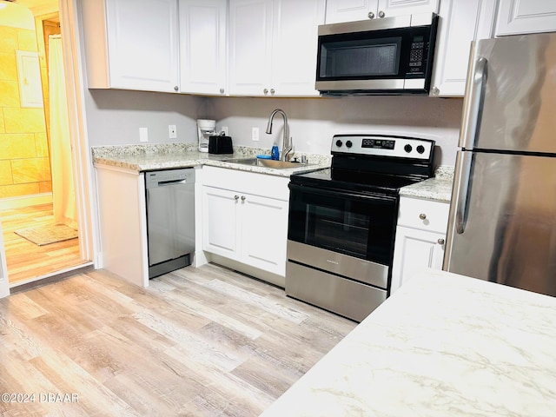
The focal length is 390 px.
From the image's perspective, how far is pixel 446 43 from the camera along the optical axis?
7.16 ft

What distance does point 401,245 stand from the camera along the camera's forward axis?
221 centimetres

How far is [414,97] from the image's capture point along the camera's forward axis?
103 inches

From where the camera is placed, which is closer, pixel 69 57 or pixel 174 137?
pixel 69 57

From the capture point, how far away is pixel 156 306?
103 inches

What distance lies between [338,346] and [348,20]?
233 centimetres

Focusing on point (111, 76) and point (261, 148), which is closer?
point (111, 76)

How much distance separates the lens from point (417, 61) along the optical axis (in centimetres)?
223

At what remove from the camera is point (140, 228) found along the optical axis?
9.12 ft

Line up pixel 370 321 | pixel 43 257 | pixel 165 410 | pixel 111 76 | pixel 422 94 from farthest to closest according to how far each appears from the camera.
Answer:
pixel 43 257 → pixel 111 76 → pixel 422 94 → pixel 165 410 → pixel 370 321

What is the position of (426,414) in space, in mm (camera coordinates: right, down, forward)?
(197, 272, 520)

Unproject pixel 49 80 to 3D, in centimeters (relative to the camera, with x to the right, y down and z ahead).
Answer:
(-230, -129, 398)

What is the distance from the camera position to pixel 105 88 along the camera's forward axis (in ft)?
9.18

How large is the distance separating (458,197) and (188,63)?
2.30 metres

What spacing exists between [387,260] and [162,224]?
1.63 m

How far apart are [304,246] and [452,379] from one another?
6.54 ft

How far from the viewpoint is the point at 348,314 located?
8.12 ft

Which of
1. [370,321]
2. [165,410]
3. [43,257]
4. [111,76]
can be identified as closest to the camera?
[370,321]

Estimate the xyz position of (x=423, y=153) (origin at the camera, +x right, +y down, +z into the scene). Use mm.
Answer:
(931, -353, 2520)

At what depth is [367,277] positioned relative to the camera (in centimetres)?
234

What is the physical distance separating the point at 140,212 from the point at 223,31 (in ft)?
5.17

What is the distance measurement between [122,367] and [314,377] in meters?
1.71

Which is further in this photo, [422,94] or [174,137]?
[174,137]
